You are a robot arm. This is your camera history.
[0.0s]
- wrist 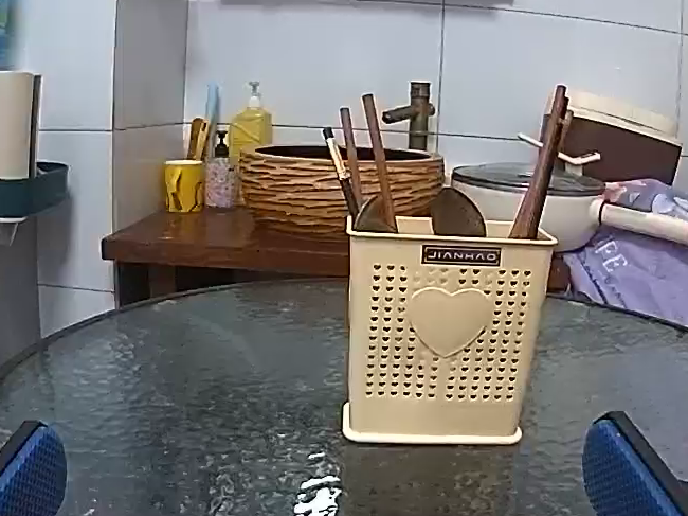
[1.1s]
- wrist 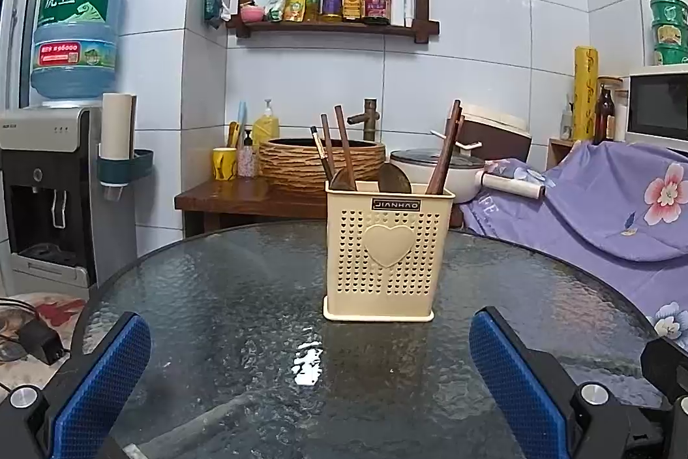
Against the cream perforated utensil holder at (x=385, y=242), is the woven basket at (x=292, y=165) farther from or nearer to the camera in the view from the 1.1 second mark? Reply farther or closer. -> Farther.
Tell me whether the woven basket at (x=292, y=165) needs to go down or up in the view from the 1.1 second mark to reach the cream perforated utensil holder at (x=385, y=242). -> Down.
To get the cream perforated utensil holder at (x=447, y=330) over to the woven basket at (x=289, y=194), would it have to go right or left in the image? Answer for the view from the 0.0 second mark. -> Left.
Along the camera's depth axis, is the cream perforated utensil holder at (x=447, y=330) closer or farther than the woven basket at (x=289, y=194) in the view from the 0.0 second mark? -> Closer.
